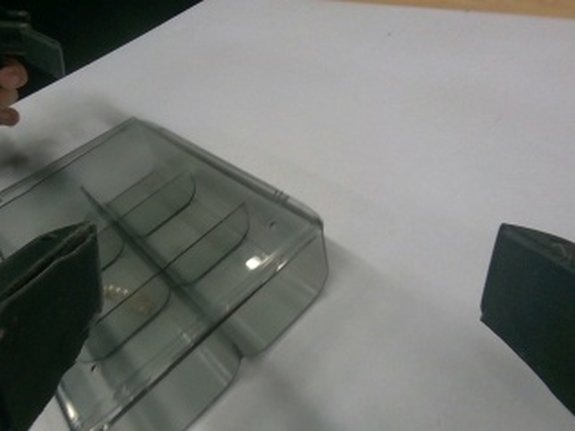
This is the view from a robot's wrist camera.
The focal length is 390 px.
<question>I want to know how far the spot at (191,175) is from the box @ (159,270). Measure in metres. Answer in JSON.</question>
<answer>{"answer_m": 0.073}</answer>
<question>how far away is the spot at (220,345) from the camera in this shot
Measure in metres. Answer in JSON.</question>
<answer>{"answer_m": 0.158}</answer>
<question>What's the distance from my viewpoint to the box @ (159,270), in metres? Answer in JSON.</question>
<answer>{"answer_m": 0.211}</answer>
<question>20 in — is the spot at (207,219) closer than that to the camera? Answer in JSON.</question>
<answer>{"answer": true}</answer>
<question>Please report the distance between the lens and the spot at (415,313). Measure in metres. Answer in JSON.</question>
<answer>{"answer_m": 0.189}</answer>
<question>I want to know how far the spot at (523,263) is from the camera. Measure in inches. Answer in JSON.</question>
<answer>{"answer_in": 3.1}</answer>
